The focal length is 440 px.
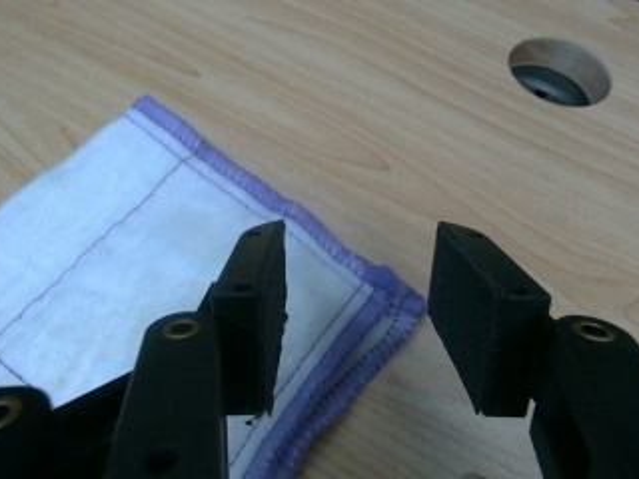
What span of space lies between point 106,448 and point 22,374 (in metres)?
0.093

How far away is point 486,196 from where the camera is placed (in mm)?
173

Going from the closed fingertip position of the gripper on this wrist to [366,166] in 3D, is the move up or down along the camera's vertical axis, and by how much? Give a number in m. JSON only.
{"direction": "up", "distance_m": 0.036}

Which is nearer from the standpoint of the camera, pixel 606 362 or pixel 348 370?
pixel 606 362

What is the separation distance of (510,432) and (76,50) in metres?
0.238

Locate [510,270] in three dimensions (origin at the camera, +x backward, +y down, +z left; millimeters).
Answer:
(-81, 6, -36)

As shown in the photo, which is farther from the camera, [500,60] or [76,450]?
[500,60]

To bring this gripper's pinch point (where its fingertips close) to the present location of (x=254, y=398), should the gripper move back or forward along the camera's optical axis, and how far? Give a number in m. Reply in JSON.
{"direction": "back", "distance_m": 0.034}

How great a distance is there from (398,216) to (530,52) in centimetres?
13.4

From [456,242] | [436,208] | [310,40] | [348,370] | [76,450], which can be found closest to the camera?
[76,450]

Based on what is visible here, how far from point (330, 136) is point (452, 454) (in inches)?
4.97

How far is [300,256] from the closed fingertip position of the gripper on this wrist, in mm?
45

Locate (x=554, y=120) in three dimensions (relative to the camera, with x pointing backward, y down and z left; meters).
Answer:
(-0.196, -0.054, -0.106)

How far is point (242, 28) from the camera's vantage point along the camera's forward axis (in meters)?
0.216

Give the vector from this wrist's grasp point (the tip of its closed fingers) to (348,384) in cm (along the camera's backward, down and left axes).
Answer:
(-2.2, 3.9, -0.1)

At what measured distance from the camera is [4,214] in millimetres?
159

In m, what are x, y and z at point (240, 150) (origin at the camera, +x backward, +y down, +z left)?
(-0.179, -0.037, 0.033)

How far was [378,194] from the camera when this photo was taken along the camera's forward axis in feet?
0.562

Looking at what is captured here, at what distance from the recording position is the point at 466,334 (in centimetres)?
8.6

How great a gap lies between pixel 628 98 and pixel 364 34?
0.426 feet

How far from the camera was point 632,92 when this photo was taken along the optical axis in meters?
0.208

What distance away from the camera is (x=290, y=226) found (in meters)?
0.160

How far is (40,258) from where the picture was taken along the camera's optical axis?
0.151m

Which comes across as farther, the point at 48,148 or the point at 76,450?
the point at 48,148

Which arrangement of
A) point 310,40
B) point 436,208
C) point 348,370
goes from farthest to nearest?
point 310,40
point 436,208
point 348,370

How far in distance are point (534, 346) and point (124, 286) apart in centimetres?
12.6

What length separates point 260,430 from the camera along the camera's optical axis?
12.5 cm
